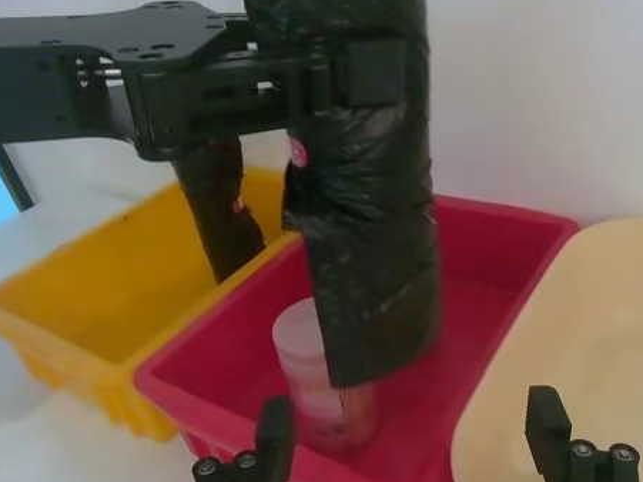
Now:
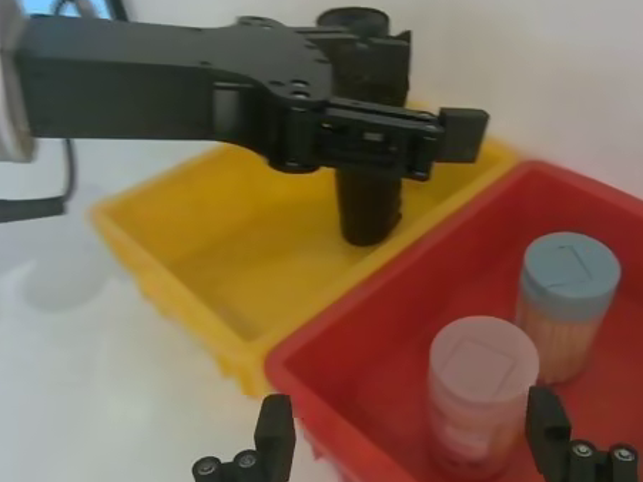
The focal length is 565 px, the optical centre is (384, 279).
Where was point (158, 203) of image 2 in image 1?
[38, 287]
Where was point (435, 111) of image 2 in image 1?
[282, 171]
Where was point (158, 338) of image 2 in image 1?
[51, 407]
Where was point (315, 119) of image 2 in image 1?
moved
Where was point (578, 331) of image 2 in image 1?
hidden
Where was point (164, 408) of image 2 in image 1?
[59, 462]
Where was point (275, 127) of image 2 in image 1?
moved
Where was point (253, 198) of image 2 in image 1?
[133, 275]
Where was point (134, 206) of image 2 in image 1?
[14, 291]
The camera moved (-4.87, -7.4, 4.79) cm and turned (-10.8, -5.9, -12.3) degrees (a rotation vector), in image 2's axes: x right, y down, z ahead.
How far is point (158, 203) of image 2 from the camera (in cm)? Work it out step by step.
In image 1: (38, 287)
Lens distortion: small
Corrected for the turn = (38, 287) rotated by (10.8, 5.9, 12.3) degrees = (123, 116)
Parallax in y = 116 - 203 = -87 px
Pixels from centre = 116 - 279 = -163 px
Depth = (focal length × move down - pixels from centre × move ahead) / parallax = (565 × (-7.4) - (-163) × 4.79) / (-87) = (-4181 - (-780.77)) / (-87) = -3400.23 / (-87) = 39.1 cm
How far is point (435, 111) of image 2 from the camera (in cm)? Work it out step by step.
In image 1: (282, 171)
Lens distortion: small
Corrected for the turn = (282, 171) rotated by (10.8, 5.9, 12.3) degrees = (375, 43)
Parallax in y = 43 - 111 = -68 px
Pixels from centre = 43 - 279 = -236 px
Depth = (focal length × move down - pixels from centre × move ahead) / parallax = (565 × (-7.4) - (-236) × 4.79) / (-68) = (-4181 - (-1130.44)) / (-68) = -3050.56 / (-68) = 44.9 cm
